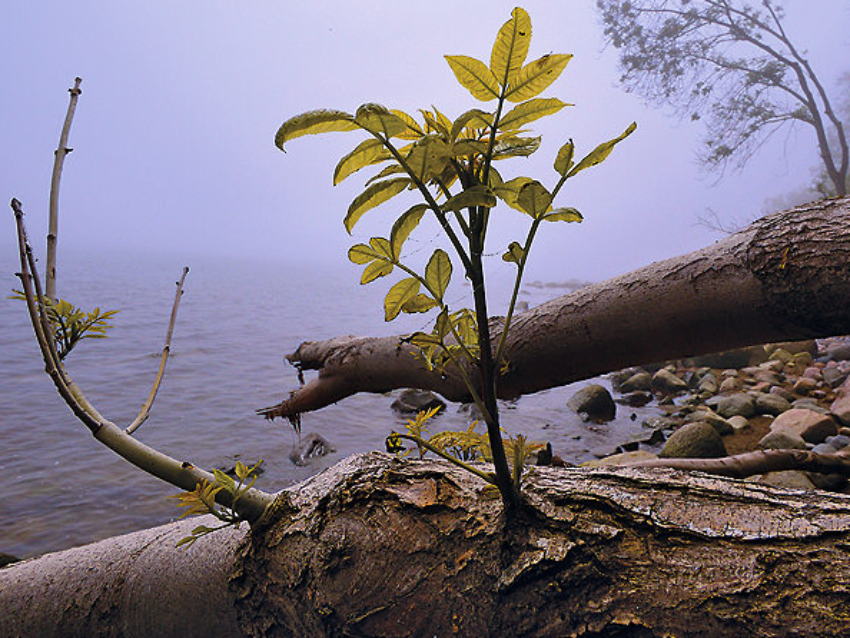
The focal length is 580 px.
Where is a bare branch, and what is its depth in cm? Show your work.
Pixel: (103, 425)
Edge pixels: (12, 202), (252, 522)
Span in the image = √((252 - 12)² + (522 - 202)²) = 400 px
True span ≈ 39.5 cm
Depth = focal length · true span / span in the image = 580 · 39.5 / 400 = 57.3 cm
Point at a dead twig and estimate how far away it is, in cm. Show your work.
Pixel: (56, 190)
Edge pixels: (47, 293), (76, 76)
Span in the image = √((76 - 47)² + (293 - 76)²) = 219 px
True span ≈ 22.1 cm
Depth = focal length · true span / span in the image = 580 · 22.1 / 219 = 58.5 cm
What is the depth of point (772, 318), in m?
0.942
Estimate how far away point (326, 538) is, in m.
0.548
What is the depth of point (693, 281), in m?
1.001
